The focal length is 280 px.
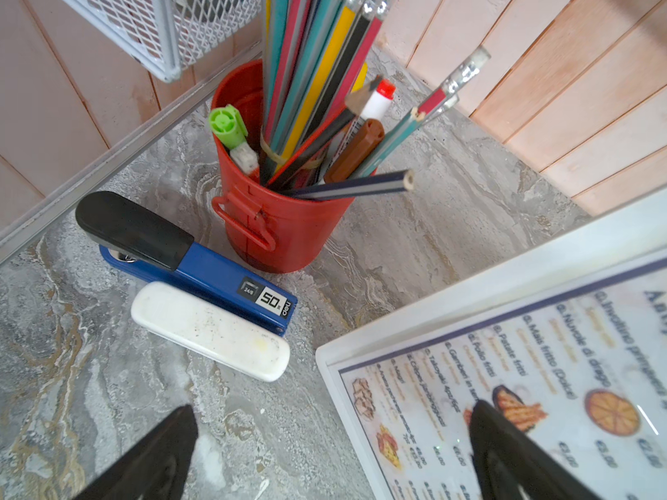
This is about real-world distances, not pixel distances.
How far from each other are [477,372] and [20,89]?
334 millimetres

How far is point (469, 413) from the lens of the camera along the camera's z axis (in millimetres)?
140

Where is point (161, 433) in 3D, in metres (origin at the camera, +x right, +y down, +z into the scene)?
(-0.048, 0.048, 0.078)

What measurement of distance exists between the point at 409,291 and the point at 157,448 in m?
0.23

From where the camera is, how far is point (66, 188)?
0.26 metres

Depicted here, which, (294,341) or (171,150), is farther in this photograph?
(171,150)

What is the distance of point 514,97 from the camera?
1.222 feet

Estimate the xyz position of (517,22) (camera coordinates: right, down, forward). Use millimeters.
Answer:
(206, -239, 321)

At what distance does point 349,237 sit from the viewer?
27.6 centimetres

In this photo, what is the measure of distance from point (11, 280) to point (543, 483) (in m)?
0.30

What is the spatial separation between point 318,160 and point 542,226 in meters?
0.34

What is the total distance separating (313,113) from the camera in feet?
0.49

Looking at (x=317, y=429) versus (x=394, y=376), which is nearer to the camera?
(x=394, y=376)

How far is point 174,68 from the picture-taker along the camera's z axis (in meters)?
0.12

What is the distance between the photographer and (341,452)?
0.21 meters

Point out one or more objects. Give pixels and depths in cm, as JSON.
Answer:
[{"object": "pencil cup", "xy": [280, 233], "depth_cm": 17.7}]

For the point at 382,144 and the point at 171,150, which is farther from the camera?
the point at 171,150

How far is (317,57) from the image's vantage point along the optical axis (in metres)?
0.13
